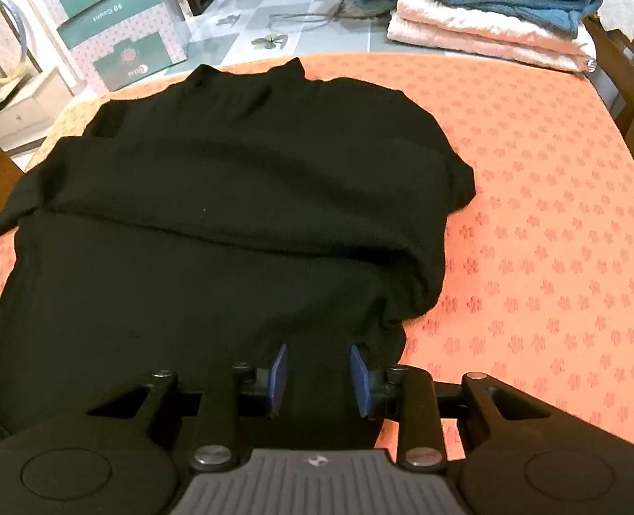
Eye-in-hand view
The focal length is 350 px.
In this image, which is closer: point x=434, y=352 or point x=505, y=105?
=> Point x=434, y=352
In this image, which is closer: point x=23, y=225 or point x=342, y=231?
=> Point x=342, y=231
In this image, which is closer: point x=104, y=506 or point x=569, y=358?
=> Point x=104, y=506
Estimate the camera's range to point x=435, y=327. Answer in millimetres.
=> 215 mm
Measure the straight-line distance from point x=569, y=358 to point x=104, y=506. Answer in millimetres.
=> 253 mm
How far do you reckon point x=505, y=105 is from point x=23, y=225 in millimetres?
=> 539 mm
